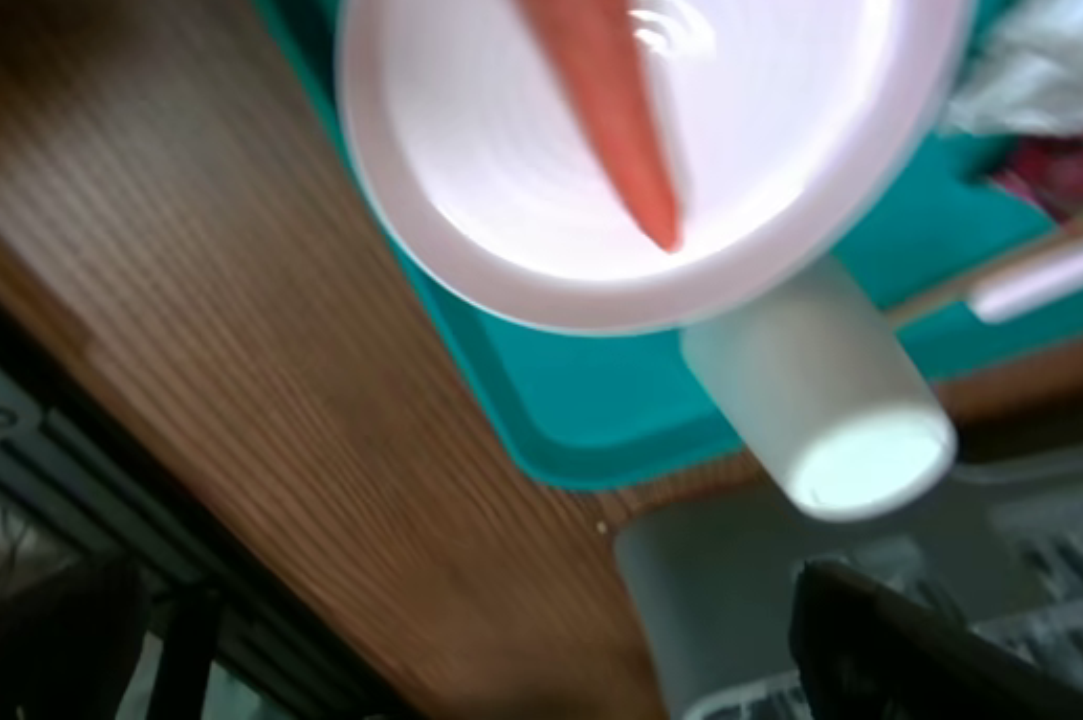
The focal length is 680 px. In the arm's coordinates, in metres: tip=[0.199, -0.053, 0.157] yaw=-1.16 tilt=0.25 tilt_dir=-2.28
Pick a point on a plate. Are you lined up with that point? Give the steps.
Plate: at (491, 195)
Going straight down, the gripper lands at: (415, 138)
Gap right in the picture ≈ 0.025 m
Gap up in the picture ≈ -0.022 m
Picture right, in the arm's axes = (cos(yaw), sin(yaw)) = (cos(-1.16), sin(-1.16)) = (0.399, -0.917)
Picture up, in the arm's axes = (-sin(yaw), cos(yaw)) = (0.917, 0.399)
Move = gap right · picture right + gap up · picture up = 0.025 · (0.399, -0.917) + (-0.022) · (0.917, 0.399) = (-0.010, -0.032) m
Target = tip + move = (0.199, -0.053) + (-0.010, -0.032) = (0.189, -0.085) m
Length of the move = √((-0.010)² + (-0.032)²) = 0.034 m
Lined up (within 0.02 m)? 0.034 ≥ 0.02, so no
